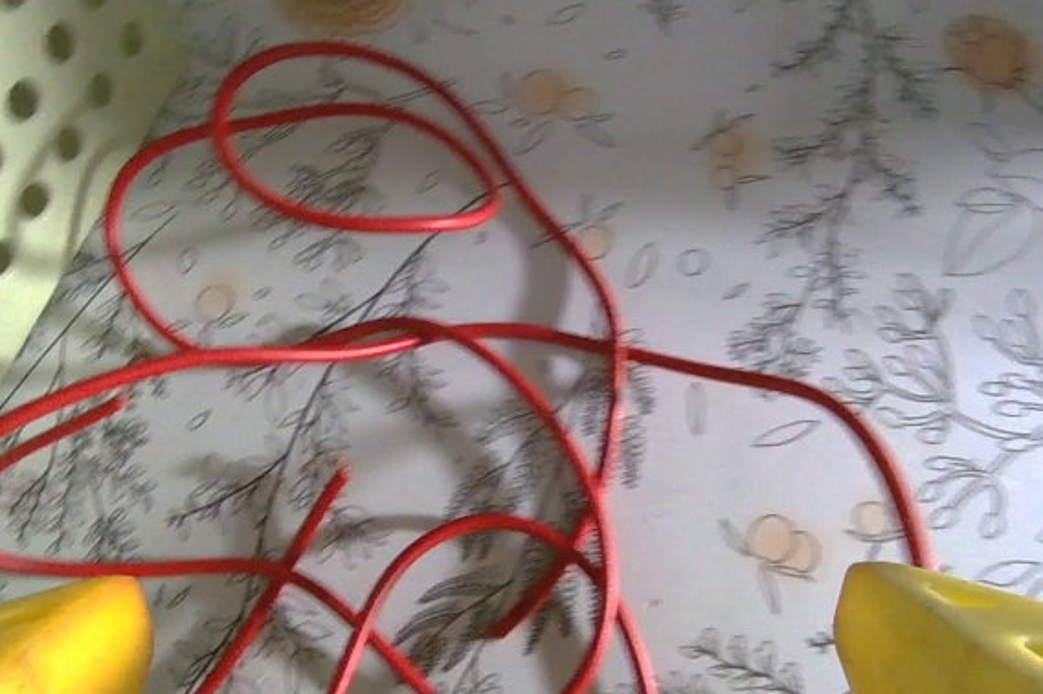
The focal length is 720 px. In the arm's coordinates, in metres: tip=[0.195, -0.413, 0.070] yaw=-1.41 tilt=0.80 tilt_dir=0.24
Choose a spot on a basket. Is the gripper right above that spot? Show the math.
Basket: at (35, 50)
Going straight down, the gripper lands at: (510, 606)
Error right in the image ≈ -0.089 m
Error up in the image ≈ 0.104 m
Image right, in the arm's axes = (cos(yaw), sin(yaw)) = (cos(-1.41), sin(-1.41)) = (0.160, -0.987)
Image up, in the arm's axes = (-sin(yaw), cos(yaw)) = (0.987, 0.160)
Move = error right × image right + error up × image up = -0.089 × (0.160, -0.987) + 0.104 × (0.987, 0.160) = (0.088, 0.104) m
Goal = tip + move = (0.195, -0.413) + (0.088, 0.104) = (0.283, -0.309) m
Distance to move = √(0.088² + 0.104²) = 0.136 m
Lined up (within 0.02 m)? 0.136 ≥ 0.02, so no
